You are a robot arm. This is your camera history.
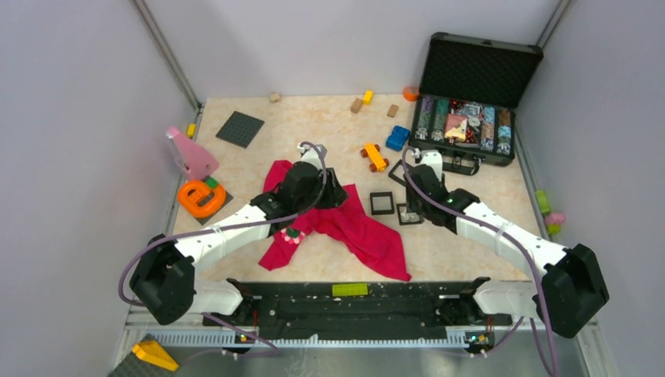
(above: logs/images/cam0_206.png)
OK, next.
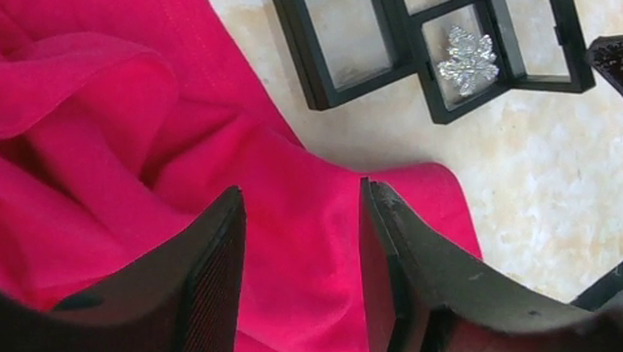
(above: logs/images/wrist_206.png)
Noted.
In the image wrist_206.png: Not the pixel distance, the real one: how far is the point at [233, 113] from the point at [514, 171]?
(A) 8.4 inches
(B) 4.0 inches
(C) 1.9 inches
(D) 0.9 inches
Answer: (A) 8.4 inches
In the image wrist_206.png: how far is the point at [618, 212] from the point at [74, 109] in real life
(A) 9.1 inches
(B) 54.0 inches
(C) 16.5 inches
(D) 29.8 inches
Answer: (C) 16.5 inches
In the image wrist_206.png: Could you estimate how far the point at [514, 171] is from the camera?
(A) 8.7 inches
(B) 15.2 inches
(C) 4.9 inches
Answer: (B) 15.2 inches
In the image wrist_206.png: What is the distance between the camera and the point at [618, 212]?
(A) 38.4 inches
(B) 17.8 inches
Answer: (B) 17.8 inches
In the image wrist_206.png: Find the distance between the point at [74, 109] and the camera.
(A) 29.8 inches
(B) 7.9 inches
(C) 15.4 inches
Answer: (B) 7.9 inches
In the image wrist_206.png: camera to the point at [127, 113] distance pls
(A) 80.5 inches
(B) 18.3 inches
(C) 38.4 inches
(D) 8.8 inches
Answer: (D) 8.8 inches
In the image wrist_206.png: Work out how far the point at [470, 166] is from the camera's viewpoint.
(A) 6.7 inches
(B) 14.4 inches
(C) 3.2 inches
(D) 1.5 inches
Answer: (B) 14.4 inches
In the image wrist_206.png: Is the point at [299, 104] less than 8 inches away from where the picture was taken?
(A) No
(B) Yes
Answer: (A) No
